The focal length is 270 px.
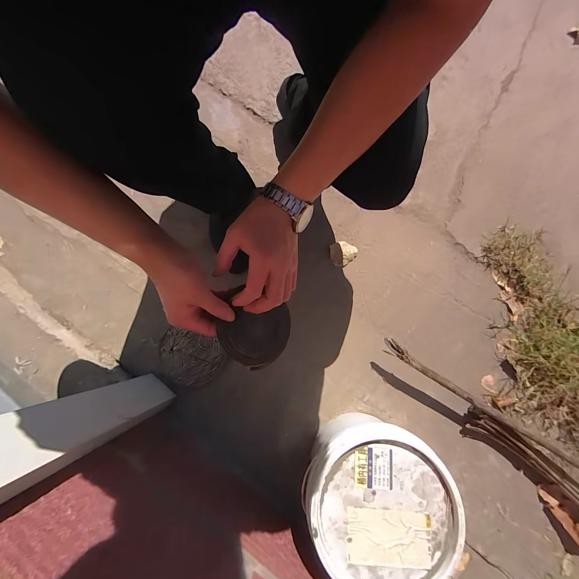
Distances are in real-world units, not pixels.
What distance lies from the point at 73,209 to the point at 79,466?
0.325m

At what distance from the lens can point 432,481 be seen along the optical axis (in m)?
0.424

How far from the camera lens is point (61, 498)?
0.301 metres

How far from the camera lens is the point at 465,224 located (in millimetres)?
714

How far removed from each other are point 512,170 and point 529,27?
1.595 ft

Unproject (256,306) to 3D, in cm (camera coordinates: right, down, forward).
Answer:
(-4.3, 2.2, 34.7)

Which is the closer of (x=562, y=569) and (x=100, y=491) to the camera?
(x=100, y=491)

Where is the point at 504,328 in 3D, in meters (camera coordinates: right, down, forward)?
(0.523, 0.094, 0.647)

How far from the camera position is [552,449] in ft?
1.790

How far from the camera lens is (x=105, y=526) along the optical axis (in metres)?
0.304

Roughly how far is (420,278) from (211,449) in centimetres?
64.1

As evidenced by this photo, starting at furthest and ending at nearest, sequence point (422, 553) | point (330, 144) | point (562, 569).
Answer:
point (562, 569) → point (422, 553) → point (330, 144)

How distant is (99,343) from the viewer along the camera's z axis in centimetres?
63.1

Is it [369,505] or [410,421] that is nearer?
[369,505]

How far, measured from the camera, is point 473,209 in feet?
2.387

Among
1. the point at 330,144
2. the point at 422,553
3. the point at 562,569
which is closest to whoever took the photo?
the point at 330,144

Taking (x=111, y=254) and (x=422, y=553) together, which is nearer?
(x=422, y=553)

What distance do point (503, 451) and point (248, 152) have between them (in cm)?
96.2

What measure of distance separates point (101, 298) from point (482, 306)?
3.122 ft

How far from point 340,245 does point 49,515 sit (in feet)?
2.161

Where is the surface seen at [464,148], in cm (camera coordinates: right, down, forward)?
(49.8, -40.2, 75.6)

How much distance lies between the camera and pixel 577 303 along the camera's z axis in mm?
645

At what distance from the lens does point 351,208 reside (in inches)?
28.14
